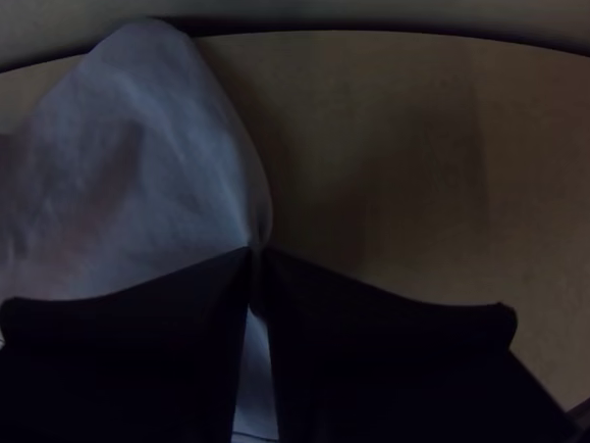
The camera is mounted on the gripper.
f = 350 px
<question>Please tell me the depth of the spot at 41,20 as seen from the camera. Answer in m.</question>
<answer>0.123 m</answer>
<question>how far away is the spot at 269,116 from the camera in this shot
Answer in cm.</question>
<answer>12.0 cm</answer>
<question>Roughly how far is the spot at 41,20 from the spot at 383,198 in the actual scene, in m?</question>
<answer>0.185 m</answer>
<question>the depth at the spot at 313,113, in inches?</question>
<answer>4.7 in</answer>
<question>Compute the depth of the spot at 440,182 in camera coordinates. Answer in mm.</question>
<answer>114 mm</answer>
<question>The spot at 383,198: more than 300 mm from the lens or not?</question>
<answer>Nope</answer>
